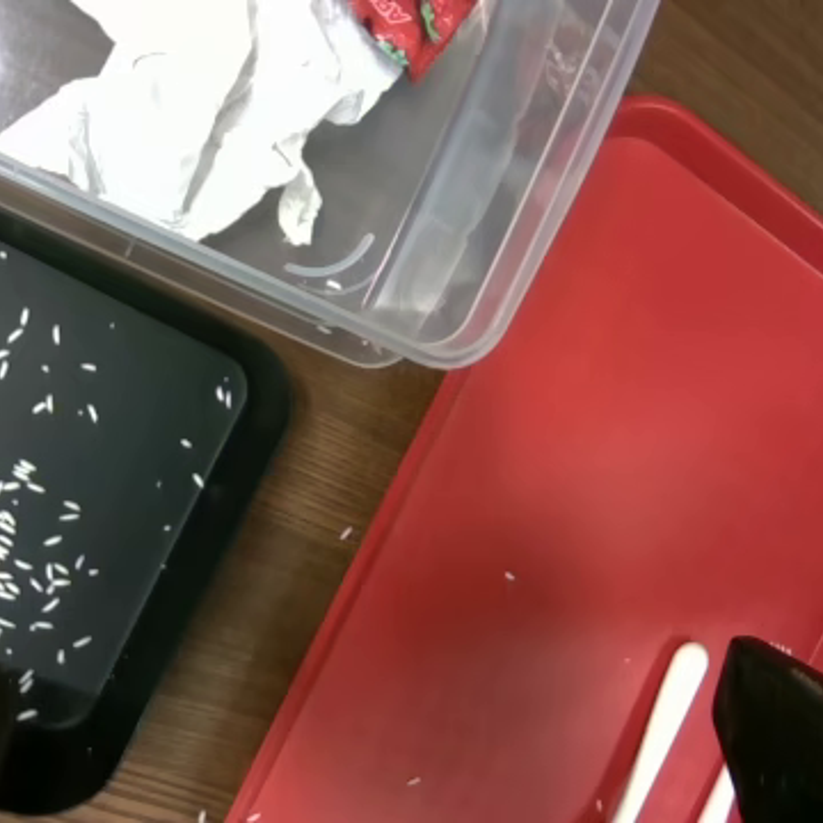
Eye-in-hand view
Gripper aimed at the black tray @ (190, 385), within 2 inches? Return a boolean.
False
